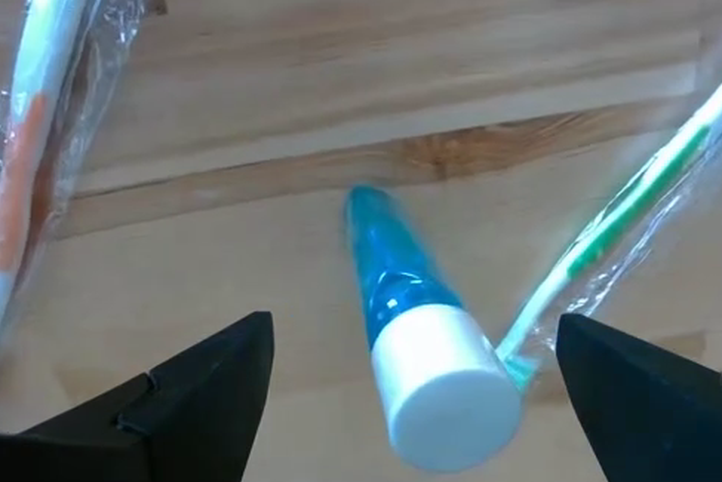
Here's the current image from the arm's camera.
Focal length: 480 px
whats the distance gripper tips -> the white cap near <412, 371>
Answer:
3.2 centimeters.
